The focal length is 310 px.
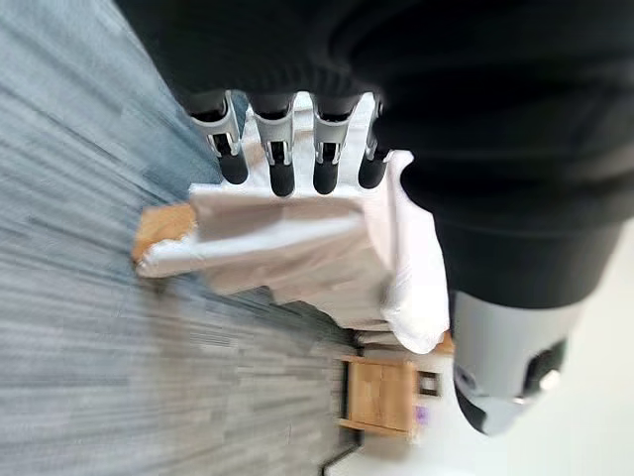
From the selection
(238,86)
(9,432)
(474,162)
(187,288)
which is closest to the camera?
(474,162)

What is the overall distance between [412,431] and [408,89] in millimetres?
1528

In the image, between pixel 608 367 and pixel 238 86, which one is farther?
pixel 608 367

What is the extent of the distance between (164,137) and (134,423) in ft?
2.078

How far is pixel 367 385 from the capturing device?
145.0 centimetres

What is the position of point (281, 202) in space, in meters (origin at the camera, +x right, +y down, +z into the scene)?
(-0.071, -0.089, 0.523)

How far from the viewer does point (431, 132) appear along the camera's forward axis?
0.062 meters

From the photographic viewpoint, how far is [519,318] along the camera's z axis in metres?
0.083

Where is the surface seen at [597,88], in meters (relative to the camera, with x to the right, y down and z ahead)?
(0.042, -0.026, 0.047)

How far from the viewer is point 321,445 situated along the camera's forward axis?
133.9cm

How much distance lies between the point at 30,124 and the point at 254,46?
26.31 inches

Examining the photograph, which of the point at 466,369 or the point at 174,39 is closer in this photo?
the point at 174,39

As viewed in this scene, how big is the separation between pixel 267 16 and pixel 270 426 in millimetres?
1177

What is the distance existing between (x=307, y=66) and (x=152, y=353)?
766 millimetres

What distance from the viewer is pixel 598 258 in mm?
70

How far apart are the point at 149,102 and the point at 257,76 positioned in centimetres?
77.7

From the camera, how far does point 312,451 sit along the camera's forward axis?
1279mm

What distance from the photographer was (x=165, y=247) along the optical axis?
1.869 ft

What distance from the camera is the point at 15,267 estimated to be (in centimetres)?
49.1

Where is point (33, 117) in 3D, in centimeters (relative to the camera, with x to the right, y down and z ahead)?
(-48.5, -23.0, 51.2)

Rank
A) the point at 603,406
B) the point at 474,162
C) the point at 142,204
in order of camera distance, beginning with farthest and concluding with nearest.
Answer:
the point at 603,406 → the point at 142,204 → the point at 474,162

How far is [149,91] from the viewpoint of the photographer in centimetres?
69.4

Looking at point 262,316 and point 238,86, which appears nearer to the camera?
point 238,86
